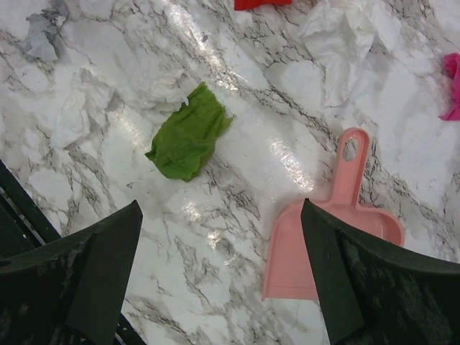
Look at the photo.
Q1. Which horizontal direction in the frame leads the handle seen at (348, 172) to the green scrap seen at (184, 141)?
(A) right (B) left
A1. B

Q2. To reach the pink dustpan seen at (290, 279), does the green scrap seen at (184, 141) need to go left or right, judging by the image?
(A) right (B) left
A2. A

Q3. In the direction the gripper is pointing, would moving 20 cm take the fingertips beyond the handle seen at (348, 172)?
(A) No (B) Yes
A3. B

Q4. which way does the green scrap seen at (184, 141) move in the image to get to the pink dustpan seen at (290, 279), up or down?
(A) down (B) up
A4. A

